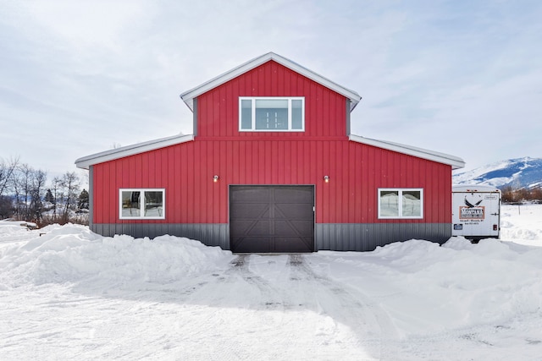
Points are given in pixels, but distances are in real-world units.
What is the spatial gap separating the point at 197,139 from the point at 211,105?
1.31 meters

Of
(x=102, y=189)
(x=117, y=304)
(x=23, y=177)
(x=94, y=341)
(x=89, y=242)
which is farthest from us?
(x=23, y=177)

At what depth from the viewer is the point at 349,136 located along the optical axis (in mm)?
10914

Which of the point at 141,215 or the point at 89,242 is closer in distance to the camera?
the point at 89,242

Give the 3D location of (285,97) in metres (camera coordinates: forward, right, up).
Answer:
(11.02, 0.52, 2.89)

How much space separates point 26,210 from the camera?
43.5m

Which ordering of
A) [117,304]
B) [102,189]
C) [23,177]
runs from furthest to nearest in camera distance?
[23,177]
[102,189]
[117,304]

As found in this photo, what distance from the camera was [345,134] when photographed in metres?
11.0

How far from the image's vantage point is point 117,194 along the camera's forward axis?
10703mm

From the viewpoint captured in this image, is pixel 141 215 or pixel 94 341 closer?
pixel 94 341

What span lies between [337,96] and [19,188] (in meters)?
53.2

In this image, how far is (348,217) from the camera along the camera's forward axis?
10852 millimetres

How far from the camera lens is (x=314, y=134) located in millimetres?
10938

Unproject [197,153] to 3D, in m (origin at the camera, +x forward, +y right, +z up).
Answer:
(10.80, -2.50, 0.93)

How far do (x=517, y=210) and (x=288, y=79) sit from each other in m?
31.7

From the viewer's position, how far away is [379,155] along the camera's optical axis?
35.9 ft

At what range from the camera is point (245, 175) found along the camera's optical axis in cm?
1081

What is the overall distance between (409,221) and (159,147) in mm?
8906

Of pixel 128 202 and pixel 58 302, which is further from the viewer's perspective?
pixel 128 202

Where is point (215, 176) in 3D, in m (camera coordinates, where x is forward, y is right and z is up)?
(10.73, -1.88, 0.14)

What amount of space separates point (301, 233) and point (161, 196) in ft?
16.2

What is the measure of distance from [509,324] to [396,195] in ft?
22.6

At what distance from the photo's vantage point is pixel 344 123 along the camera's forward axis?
1104 cm
